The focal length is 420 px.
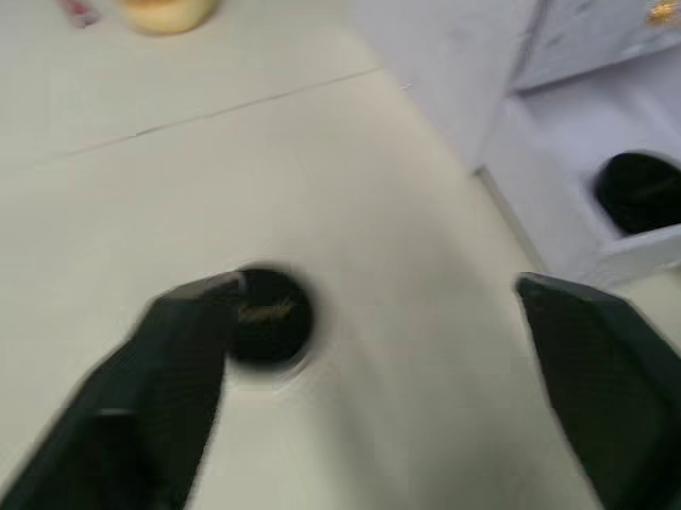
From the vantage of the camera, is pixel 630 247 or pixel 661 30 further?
pixel 661 30

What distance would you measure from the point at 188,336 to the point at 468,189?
0.739 feet

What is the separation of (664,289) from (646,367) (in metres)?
0.198

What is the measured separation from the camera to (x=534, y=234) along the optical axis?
22.3cm

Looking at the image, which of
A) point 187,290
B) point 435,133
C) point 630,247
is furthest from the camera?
point 435,133

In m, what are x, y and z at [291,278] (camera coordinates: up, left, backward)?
(-0.013, 0.023, -0.203)

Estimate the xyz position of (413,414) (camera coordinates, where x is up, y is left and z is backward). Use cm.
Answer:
(-7.0, -3.1, -17.9)

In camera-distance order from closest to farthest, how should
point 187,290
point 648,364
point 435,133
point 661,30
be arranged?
point 648,364
point 187,290
point 661,30
point 435,133

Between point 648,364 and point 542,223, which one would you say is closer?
point 648,364

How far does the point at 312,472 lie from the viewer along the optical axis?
0.548ft

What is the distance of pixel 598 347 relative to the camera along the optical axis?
70mm

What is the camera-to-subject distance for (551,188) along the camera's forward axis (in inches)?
7.89

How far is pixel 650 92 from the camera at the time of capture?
0.272 meters

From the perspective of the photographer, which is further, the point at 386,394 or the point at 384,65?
the point at 384,65

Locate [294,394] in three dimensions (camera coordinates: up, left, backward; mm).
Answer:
(-65, 21, -190)

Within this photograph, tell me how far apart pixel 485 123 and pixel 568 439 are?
0.190m

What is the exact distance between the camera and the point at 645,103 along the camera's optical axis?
0.273 metres

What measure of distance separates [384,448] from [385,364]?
0.037 metres

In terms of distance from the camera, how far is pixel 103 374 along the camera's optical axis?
0.061 m

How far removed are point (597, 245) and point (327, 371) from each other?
5.17 inches

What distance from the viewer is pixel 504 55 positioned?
0.199 metres

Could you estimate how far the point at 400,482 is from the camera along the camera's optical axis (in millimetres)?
163

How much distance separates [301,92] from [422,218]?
5.79 inches
